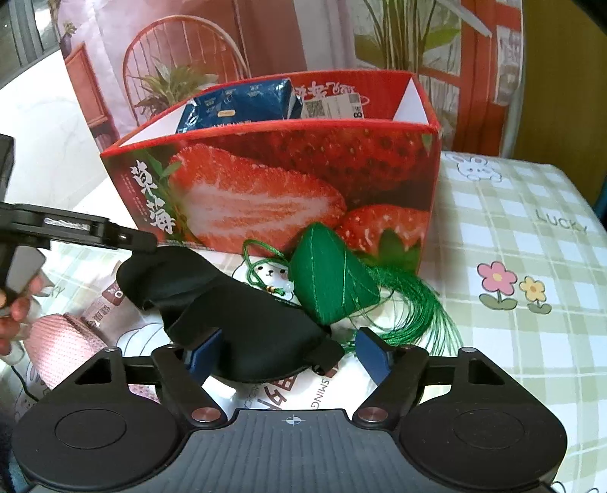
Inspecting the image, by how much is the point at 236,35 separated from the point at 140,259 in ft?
1.526

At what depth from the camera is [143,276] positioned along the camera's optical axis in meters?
0.200

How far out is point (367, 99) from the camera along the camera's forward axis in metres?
0.314

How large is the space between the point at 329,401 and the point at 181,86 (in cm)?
65.7

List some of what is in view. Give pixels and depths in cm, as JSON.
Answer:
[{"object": "strawberry box", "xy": [303, 182], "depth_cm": 18.6}, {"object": "black eye mask", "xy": [242, 314], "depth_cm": 15.5}, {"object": "bench", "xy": [511, 227], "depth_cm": 23.5}]

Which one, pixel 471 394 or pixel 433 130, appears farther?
pixel 433 130

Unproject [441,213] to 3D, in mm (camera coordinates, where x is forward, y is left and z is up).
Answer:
(269, -160, 53)

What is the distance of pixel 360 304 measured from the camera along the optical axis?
17.1 cm

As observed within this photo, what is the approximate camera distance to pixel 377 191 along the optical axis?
17.3cm

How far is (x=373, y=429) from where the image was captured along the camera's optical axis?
52mm

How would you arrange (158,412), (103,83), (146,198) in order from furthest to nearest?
1. (103,83)
2. (146,198)
3. (158,412)

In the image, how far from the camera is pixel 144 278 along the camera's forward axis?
0.199m

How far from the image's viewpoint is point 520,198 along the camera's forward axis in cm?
26.6

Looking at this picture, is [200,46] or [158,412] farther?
[200,46]

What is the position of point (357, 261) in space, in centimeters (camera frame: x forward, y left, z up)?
(18.5, -4.4, 0.1)

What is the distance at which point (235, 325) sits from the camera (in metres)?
0.151

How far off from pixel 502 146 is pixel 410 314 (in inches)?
17.13

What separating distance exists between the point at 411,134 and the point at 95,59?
0.915 metres
